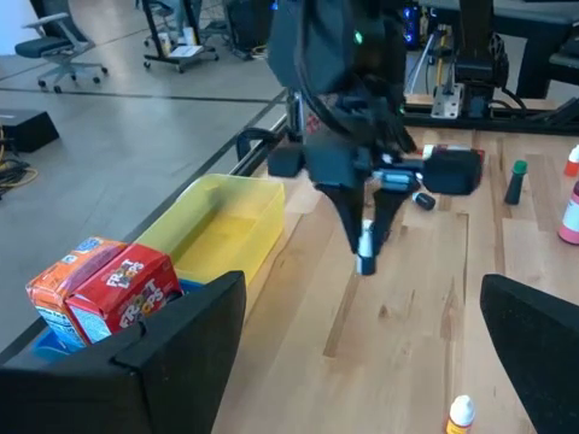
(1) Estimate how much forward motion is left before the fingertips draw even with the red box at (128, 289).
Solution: Still 6.7 inches.
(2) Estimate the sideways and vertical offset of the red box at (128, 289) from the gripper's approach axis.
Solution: Shift 6.6 inches left and 3.9 inches down.
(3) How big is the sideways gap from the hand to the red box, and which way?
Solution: Around 6.6 inches left.
